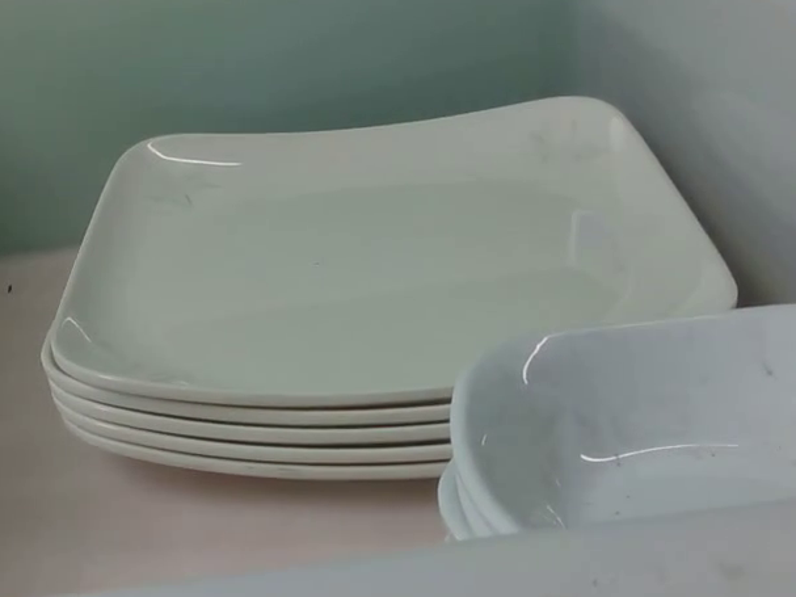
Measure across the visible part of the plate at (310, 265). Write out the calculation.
Real size ≈ 24.6 cm
Opposite edges: (65, 292), (702, 229)
Size in pixels = √((702 - 65)² + (292 - 229)²) = 640 px
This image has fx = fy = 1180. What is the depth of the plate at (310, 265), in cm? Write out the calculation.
Distance = focal length × real size / size in pixels = 1180 × 24.6 / 640 = 45.4 cm
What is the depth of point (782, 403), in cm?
30.7
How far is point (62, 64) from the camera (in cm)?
56.9
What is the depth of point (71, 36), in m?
0.563
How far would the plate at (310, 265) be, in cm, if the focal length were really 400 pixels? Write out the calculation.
Distance = focal length × real size / size in pixels = 400 × 24.6 / 640 = 15.4 cm
